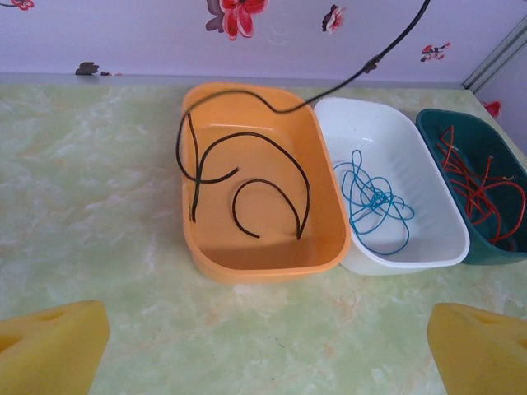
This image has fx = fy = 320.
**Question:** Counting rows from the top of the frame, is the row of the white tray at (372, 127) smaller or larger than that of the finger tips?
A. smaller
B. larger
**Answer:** A.

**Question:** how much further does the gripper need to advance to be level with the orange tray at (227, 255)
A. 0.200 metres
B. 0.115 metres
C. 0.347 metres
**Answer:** A.

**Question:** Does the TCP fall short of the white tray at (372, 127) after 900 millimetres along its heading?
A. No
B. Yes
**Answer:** A.

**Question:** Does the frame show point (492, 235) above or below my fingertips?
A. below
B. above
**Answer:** B.

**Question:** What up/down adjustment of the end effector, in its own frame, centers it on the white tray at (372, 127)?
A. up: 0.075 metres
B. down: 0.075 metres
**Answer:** B.

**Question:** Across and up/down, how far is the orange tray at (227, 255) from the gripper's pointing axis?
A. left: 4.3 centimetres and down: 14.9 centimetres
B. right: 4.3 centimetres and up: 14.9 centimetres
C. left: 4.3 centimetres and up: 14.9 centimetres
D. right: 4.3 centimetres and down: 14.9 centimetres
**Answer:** A.

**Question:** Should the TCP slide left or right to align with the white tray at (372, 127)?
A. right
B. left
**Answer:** A.

